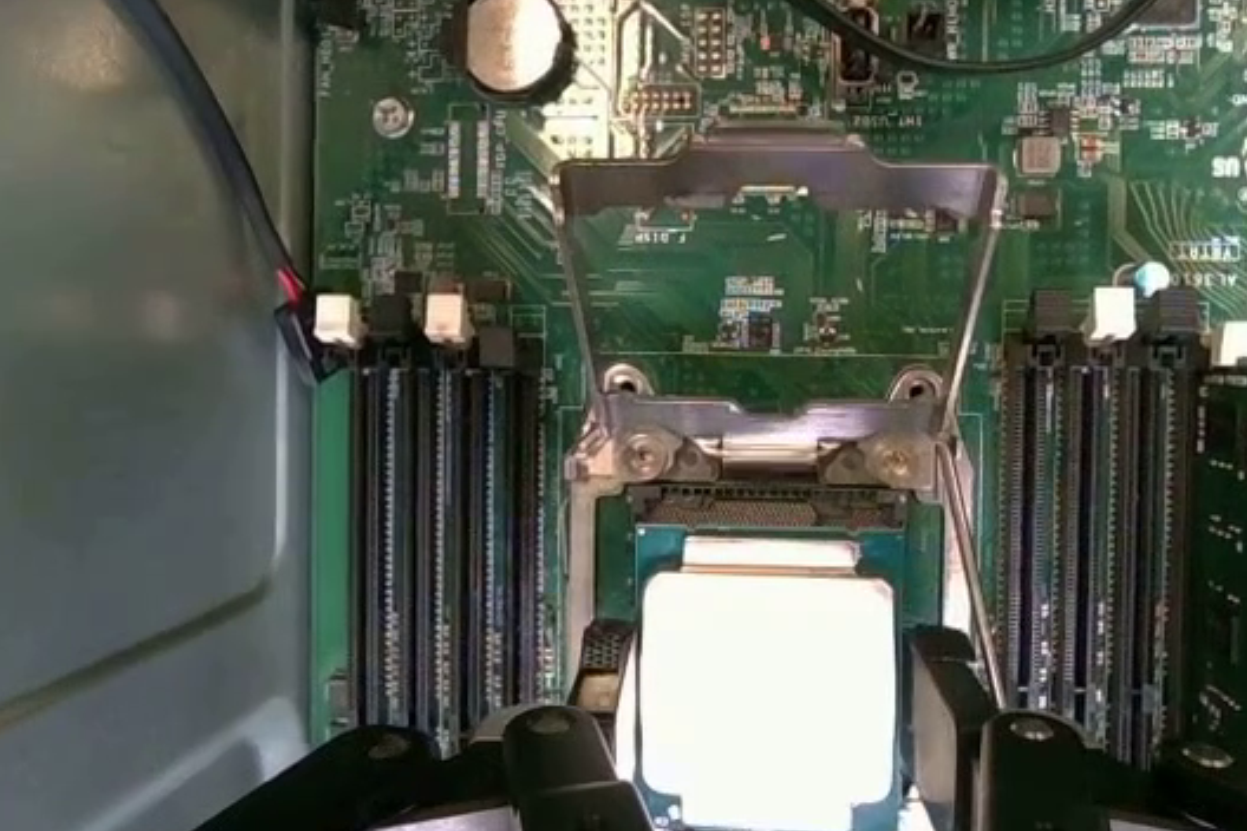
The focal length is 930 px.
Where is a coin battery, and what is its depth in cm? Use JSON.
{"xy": [513, 41], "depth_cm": 17.5}
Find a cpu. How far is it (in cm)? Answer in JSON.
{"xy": [768, 695], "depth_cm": 14.2}
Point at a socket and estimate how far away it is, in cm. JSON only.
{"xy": [754, 442], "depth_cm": 17.1}
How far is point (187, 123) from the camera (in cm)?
14.6
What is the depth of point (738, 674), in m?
0.14
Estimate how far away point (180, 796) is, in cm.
14.9
